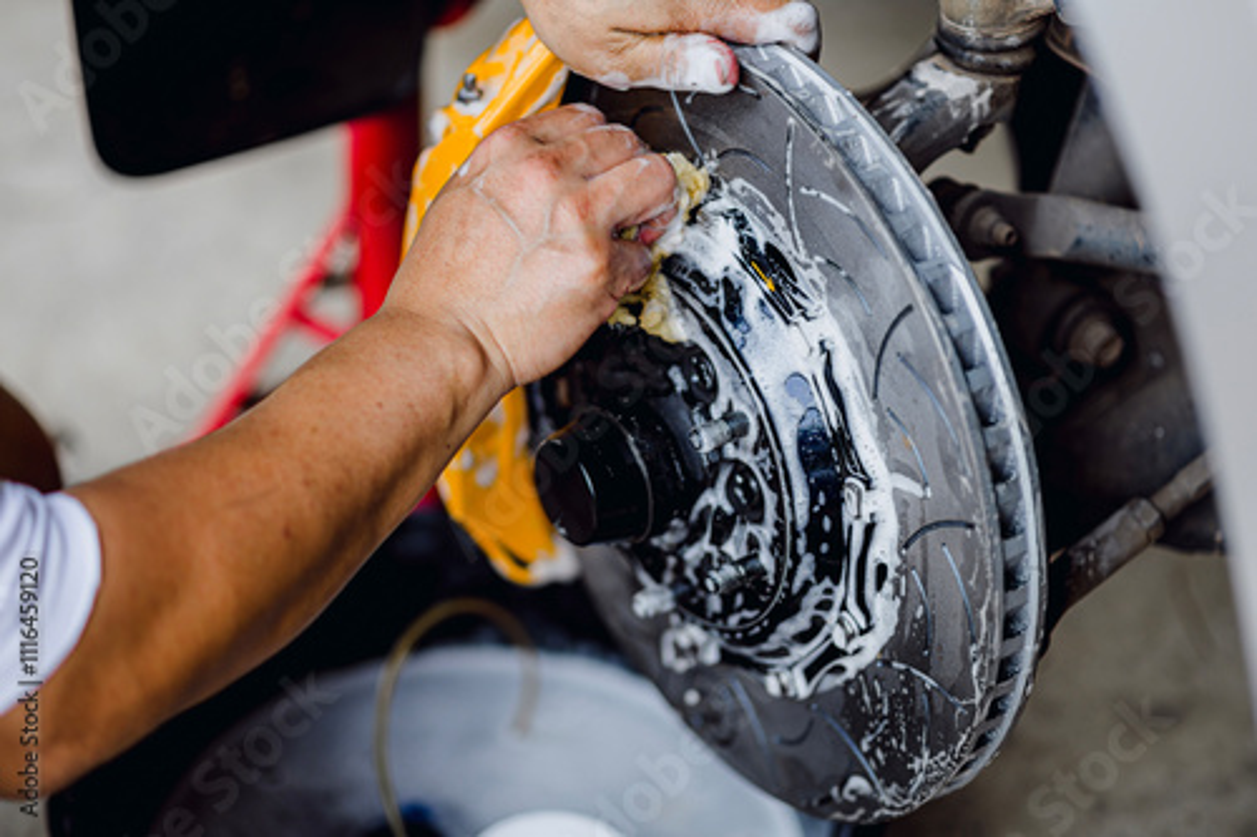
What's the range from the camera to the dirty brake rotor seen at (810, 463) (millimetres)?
826
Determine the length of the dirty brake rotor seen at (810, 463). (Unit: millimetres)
340
